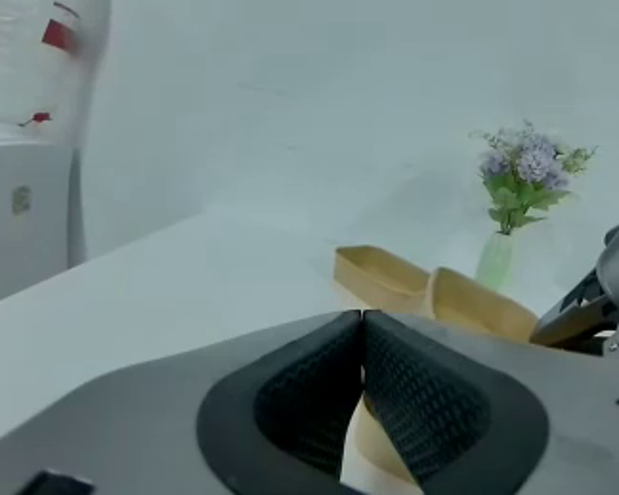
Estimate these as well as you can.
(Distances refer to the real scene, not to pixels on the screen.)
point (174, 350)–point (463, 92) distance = 68.5 centimetres.
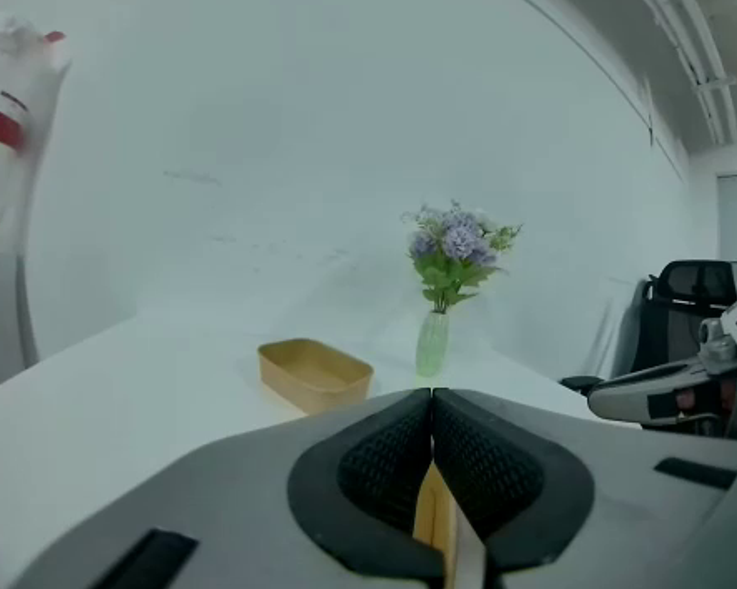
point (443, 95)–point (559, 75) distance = 65.1 centimetres.
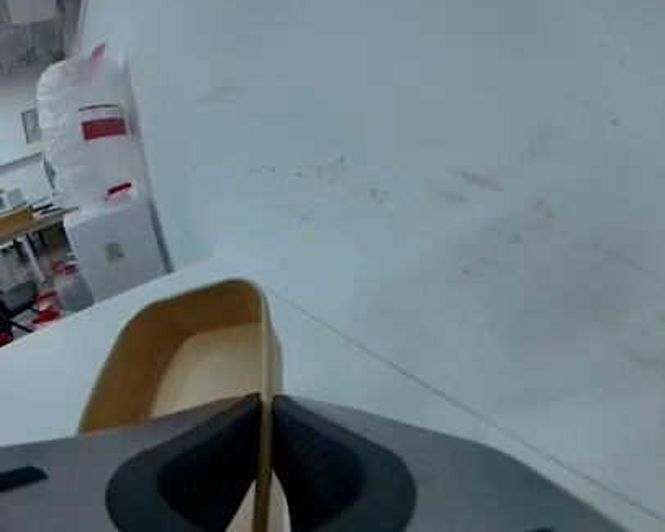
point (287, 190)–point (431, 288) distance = 19.4 centimetres.
